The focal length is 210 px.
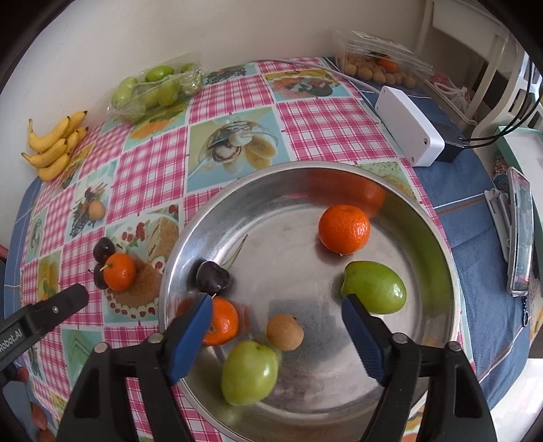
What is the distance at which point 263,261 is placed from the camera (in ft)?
0.570

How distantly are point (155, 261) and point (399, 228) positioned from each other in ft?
0.760

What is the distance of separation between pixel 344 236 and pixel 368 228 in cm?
2.1

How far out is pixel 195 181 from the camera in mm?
209

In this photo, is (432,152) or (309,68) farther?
(309,68)

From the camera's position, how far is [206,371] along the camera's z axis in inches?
5.22

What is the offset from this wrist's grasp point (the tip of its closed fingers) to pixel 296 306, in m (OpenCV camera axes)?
(0.015, 0.017, 0.030)

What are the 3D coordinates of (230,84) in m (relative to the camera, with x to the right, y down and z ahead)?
(-0.078, -0.271, 0.286)

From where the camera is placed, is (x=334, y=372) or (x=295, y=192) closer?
(x=334, y=372)

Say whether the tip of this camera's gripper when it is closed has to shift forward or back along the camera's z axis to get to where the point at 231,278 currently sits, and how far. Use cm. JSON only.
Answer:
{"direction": "forward", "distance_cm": 4.1}

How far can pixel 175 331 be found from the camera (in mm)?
75

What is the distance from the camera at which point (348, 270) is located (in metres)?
0.140

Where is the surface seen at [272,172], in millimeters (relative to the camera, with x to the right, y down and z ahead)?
(-2, -55, 164)

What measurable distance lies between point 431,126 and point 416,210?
12.5 cm

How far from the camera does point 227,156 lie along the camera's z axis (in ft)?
0.716

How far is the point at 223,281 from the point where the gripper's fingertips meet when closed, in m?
0.048

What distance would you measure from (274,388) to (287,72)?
1.466 ft

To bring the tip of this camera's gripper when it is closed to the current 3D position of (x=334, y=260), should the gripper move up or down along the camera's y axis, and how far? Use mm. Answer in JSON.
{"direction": "up", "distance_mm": 19}

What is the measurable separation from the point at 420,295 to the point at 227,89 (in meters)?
0.389

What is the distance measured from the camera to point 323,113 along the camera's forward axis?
235mm

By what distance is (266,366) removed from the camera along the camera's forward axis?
121 mm

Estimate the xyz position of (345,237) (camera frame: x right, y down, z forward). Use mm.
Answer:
(50, -2, 144)

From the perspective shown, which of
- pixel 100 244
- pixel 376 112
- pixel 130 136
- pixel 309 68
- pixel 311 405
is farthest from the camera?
pixel 309 68

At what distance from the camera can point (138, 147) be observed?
244 mm

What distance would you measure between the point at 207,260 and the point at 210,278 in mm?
16

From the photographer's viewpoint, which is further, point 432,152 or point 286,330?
point 432,152

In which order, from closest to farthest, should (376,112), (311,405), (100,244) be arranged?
(311,405), (100,244), (376,112)
